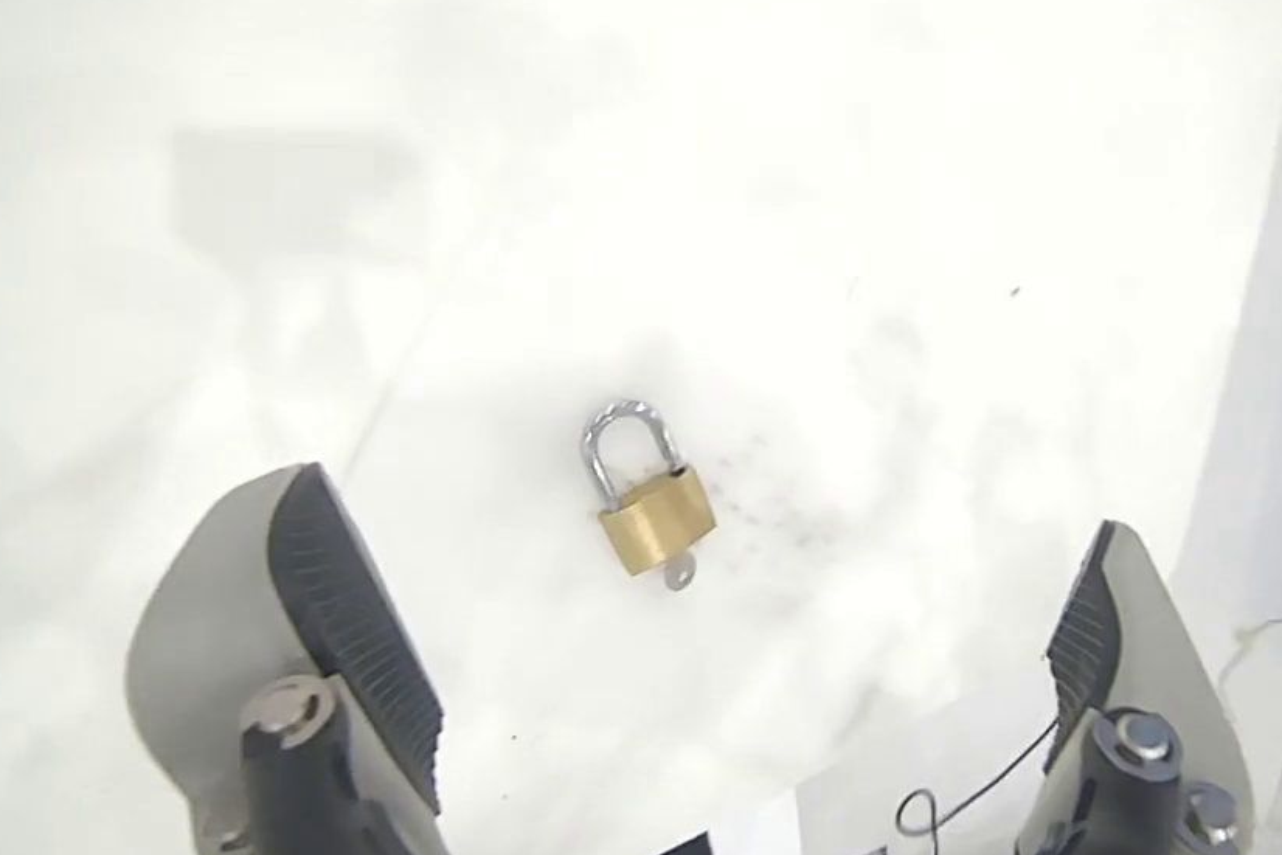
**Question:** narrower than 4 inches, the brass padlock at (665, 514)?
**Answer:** Yep

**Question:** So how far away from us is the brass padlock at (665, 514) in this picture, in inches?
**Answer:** The brass padlock at (665, 514) sits about 12.3 inches away.

